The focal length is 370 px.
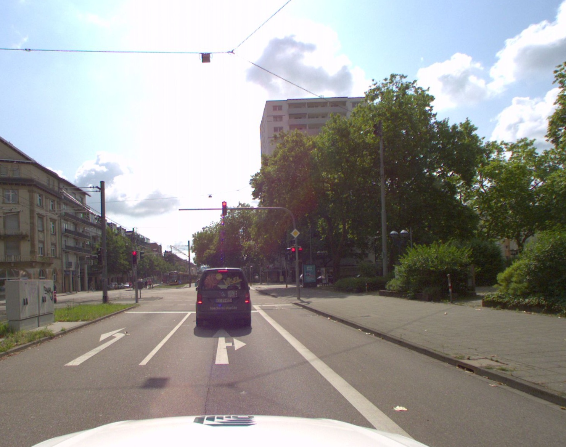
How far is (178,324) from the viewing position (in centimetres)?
1150

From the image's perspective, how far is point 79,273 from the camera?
204 feet

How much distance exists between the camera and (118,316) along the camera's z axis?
13290 millimetres

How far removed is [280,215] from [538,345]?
34267mm

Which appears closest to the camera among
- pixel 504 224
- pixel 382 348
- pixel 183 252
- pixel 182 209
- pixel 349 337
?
pixel 382 348

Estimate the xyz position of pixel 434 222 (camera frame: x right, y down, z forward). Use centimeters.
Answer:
(1463, 20, 4075)

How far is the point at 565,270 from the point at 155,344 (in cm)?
1104

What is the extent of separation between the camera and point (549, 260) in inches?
454

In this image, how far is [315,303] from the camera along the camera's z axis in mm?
17917

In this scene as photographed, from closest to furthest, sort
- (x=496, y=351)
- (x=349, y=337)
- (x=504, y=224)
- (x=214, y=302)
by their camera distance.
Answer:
(x=496, y=351) < (x=349, y=337) < (x=214, y=302) < (x=504, y=224)

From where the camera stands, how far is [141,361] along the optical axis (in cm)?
609

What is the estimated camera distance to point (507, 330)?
8.98 meters

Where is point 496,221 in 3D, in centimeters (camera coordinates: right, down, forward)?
(3132, 22, 6320)

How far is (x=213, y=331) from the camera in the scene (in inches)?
390

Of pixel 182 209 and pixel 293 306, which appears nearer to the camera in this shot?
pixel 293 306

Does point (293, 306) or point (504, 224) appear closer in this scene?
point (293, 306)

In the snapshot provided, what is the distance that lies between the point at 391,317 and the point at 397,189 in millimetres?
29748

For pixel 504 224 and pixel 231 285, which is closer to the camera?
pixel 231 285

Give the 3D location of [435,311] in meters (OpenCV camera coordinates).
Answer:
(4.82, 2.90, 12.83)

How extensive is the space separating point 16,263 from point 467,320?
5306 centimetres

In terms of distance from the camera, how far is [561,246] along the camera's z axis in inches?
448

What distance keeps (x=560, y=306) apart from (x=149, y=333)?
35.9 ft

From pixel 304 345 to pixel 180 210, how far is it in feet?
51.6
